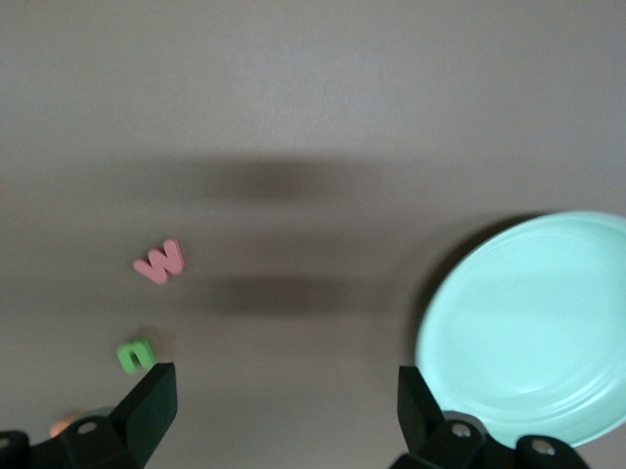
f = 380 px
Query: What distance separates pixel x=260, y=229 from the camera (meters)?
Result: Somewhere near 0.276 meters.
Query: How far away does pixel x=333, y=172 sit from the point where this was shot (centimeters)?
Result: 26.7 centimeters.
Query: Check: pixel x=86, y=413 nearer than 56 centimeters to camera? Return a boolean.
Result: true
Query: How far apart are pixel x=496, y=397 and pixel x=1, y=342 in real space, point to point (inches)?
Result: Roughly 15.7 inches.
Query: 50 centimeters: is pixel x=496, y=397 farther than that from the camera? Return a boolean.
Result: false
